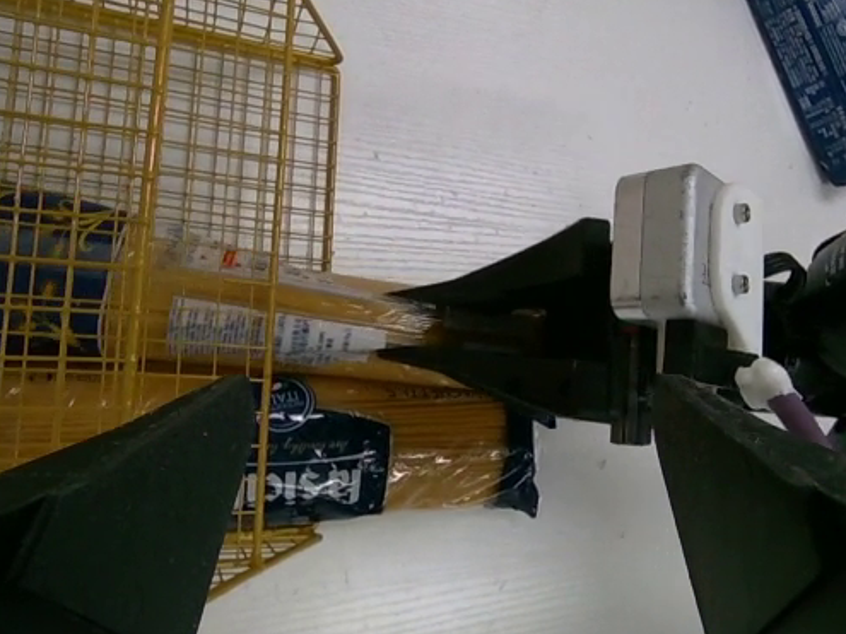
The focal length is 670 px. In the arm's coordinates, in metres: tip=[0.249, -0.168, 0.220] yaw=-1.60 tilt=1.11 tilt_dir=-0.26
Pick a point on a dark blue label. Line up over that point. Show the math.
Dark blue label: at (12, 298)
Where the gripper would land: (307, 410)
Offset right in the image ≈ -0.119 m
Offset up in the image ≈ 0.044 m
Image right, in the arm's axes = (cos(yaw), sin(yaw)) = (cos(-1.60), sin(-1.60)) = (-0.029, -1.000)
Image up, in the arm's axes = (-sin(yaw), cos(yaw)) = (1.000, -0.029)
Move = offset right * image right + offset up * image up = -0.119 * (-0.029, -1.000) + 0.044 * (1.000, -0.029) = (0.047, 0.118) m
Goal = tip + move = (0.249, -0.168) + (0.047, 0.118) = (0.296, -0.050) m
Length of the move = sqrt(0.047^2 + 0.118^2) = 0.127 m
Lined up already (within 0.02 m)? 0.127 >= 0.02, so no
